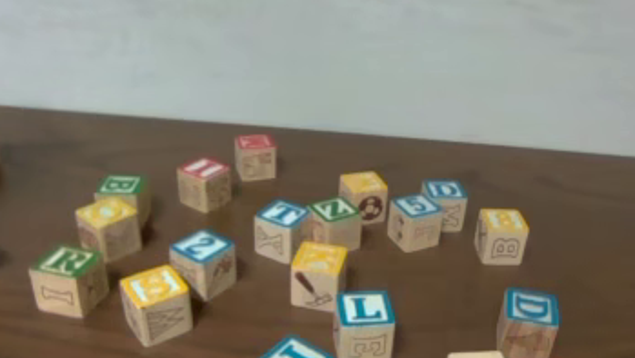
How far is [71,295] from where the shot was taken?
0.353 meters

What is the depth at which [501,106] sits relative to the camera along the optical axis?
1.953 feet

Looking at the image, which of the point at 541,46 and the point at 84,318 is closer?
the point at 84,318

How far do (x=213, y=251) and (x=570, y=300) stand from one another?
0.240 m

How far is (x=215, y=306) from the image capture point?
374mm

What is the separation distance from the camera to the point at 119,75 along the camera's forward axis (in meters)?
0.629

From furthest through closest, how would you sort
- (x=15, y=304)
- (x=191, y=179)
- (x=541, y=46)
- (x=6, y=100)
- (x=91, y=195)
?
(x=6, y=100) → (x=541, y=46) → (x=91, y=195) → (x=191, y=179) → (x=15, y=304)

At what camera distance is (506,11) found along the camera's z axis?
21.78 inches

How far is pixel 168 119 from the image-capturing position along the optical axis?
2.120ft

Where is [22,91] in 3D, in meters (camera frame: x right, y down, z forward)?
(-0.300, -0.088, 0.649)

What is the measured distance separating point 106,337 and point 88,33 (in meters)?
0.365

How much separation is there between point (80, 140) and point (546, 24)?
0.456 metres

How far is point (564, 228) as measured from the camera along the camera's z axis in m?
0.470

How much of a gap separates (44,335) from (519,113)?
46.8 centimetres

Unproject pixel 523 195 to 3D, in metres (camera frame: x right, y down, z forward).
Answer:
(0.186, 0.015, 0.517)

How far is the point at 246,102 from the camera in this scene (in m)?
0.628

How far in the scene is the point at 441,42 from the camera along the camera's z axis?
1.884ft

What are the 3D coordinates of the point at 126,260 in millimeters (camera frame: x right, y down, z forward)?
(-128, 56, 413)

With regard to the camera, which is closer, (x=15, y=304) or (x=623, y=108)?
(x=15, y=304)

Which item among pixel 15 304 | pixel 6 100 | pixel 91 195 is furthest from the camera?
pixel 6 100

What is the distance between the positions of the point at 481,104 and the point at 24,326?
446 mm

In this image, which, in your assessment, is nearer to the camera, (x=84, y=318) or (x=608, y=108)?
(x=84, y=318)

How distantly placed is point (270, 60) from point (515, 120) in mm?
257
